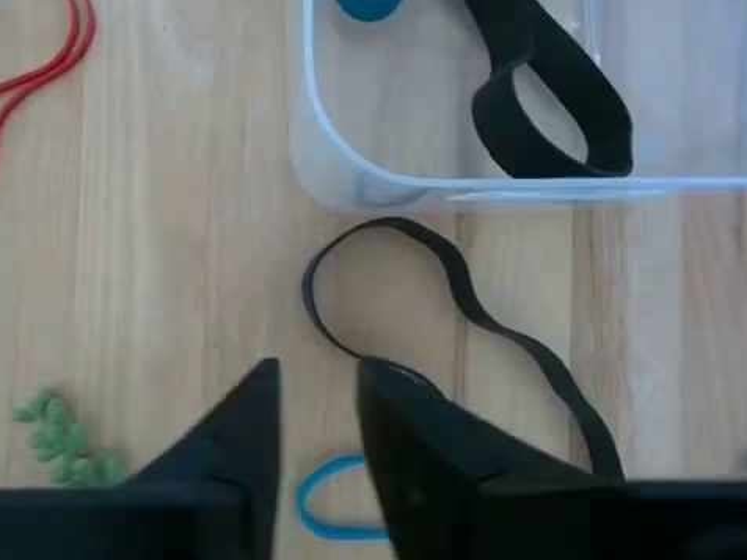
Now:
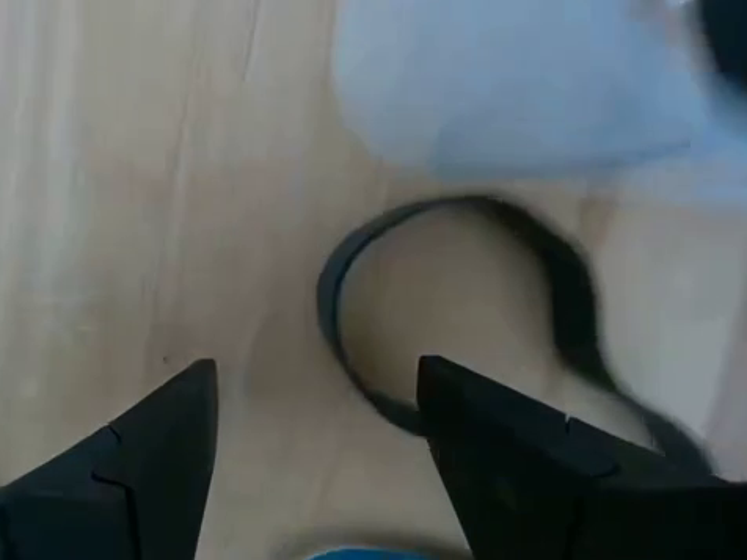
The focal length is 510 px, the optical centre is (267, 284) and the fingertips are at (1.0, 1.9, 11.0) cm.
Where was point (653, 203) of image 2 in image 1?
[500, 211]
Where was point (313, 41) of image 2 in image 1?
[278, 143]
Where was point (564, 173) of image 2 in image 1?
[442, 199]
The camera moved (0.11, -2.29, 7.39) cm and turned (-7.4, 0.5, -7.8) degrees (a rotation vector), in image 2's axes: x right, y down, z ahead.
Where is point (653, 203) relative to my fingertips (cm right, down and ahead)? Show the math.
Same point in image 1: (500, 211)
Lens distortion: small
Without the rotation = (500, 211) rotated by (7.4, -0.5, 7.8) degrees = (512, 176)
Shift in x = 512 − 653 = -141 px
Pixels from centre = 512 − 267 = 245 px
Depth = (focal length × move right − pixels from centre × move ahead) ÷ shift = (510 × 0.11 − 245 × 7.39) ÷ (-141) = (56.1 − 1810.55) ÷ (-141) = -1754.45 ÷ (-141) = 12.4 cm
Right of the camera = (x − centre x) × depth ÷ focal length = (653 − 267) × 12.4 ÷ 510 = 9.4 cm
Down from the camera = (y − centre y) × depth ÷ focal length = (203 − 284) × 12.4 ÷ 510 = -2.0 cm
Offset = (right, down, depth) − fingertips = (9.4, -2.0, 12.4) − (1.0, 1.9, 11.0) = (8.4, -3.9, 1.4) cm
Would the fingertips close on that exact spot? no
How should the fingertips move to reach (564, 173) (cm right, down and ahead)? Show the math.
Same point in image 1: (442, 199)
Lens distortion: small
Without the rotation = (442, 199) rotated by (7.4, -0.5, 7.8) degrees = (456, 155)
Shift in x = 456 − 564 = -108 px
Pixels from centre = 456 − 267 = 189 px
Depth = (focal length × move right − pixels from centre × move ahead) ÷ shift = (510 × 0.11 − 189 × 7.39) ÷ (-108) = (56.1 − 1396.71) ÷ (-108) = -1340.61 ÷ (-108) = 12.4 cm
Right of the camera = (x − centre x) × depth ÷ focal length = (564 − 267) × 12.4 ÷ 510 = 7.2 cm
Down from the camera = (y − centre y) × depth ÷ focal length = (173 − 284) × 12.4 ÷ 510 = -2.7 cm
Offset = (right, down, depth) − fingertips = (7.2, -2.7, 12.4) − (1.0, 1.9, 11.0) = (6.2, -4.6, 1.4) cm
Would the fingertips close on that exact spot? no
